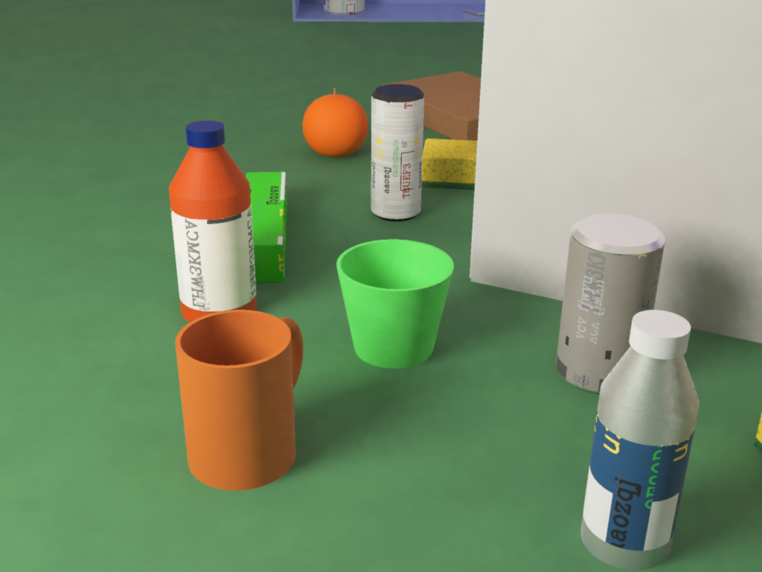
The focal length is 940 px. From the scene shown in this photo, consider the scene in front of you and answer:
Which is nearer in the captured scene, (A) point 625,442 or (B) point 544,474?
(A) point 625,442

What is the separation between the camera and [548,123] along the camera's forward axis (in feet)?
2.540

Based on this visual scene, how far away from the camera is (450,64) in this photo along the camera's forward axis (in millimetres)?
1575

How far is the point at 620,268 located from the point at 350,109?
551mm

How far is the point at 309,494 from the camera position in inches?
23.67

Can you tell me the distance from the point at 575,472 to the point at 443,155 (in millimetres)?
519

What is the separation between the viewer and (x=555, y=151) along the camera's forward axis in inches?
30.77

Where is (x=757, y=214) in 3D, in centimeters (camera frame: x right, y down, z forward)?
(29.3, -5.6, 73.2)

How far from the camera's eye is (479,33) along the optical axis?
1781 millimetres

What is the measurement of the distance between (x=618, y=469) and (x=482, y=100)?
376 millimetres

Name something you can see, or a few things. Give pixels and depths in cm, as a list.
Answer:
- mug [239,398]: 57.3 cm

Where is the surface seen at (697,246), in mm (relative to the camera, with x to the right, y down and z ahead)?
(256, -32, 764)

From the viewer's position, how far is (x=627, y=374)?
50.5 centimetres

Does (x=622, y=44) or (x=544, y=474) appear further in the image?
(x=622, y=44)

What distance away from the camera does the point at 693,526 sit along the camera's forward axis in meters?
0.578

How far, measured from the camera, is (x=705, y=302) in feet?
2.559

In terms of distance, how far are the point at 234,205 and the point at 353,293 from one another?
0.125m

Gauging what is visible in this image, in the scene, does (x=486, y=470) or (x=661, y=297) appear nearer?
(x=486, y=470)
